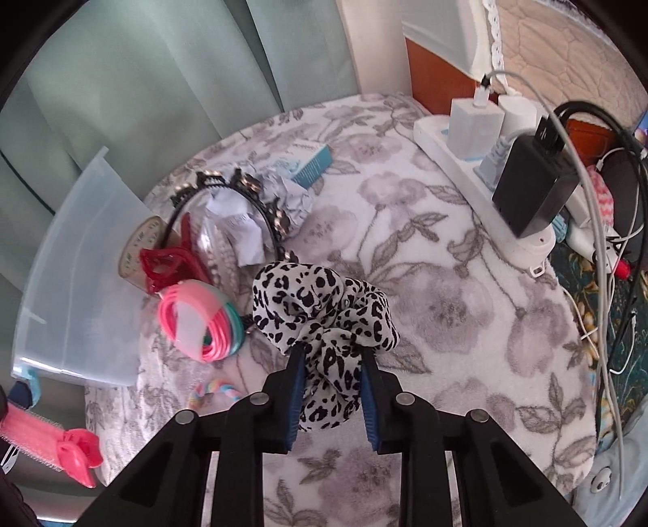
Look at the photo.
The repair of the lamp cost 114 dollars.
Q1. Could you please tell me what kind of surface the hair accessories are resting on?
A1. A soft, floral-patterned fabric

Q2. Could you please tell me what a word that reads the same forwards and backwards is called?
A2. A palindrome

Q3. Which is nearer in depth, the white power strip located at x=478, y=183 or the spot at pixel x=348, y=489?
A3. the spot at pixel x=348, y=489

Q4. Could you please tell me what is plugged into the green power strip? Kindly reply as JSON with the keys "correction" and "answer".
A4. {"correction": "The power strip is white, not green.", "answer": "Chargers or adapters, including a black one and a white one"}

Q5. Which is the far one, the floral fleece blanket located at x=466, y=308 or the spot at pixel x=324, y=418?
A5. the floral fleece blanket located at x=466, y=308

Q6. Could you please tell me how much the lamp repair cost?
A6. The lamp repair cost 114 dollars.

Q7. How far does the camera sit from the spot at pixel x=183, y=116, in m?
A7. roughly 0.278 m

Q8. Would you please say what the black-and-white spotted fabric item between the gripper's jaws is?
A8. It is a hair scrunchie with an animal-print pattern.

